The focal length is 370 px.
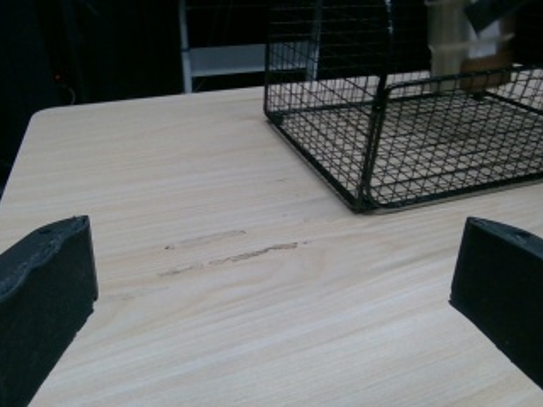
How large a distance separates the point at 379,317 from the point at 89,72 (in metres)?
1.71

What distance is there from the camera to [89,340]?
0.18 m

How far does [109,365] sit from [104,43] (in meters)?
1.98

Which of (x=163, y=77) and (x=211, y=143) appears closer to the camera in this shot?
(x=211, y=143)

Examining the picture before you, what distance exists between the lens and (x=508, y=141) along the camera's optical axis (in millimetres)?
404

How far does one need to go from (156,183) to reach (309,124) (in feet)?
0.65

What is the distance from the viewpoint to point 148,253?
0.793ft

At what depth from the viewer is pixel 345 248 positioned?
0.25 meters

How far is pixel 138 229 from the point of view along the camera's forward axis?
0.26 m

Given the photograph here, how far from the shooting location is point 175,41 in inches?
76.23

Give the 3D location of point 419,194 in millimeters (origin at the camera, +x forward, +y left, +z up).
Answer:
(311, -120, 8)

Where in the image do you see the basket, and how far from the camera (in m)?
(391,144), 0.389 m

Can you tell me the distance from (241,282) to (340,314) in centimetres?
6.0

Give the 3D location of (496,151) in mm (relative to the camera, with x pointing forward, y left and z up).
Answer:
(382, -222, 51)

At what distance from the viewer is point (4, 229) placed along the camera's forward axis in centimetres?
25.7

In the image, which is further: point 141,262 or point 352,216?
point 352,216

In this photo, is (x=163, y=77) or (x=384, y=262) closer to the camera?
(x=384, y=262)

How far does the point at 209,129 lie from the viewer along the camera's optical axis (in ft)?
1.37
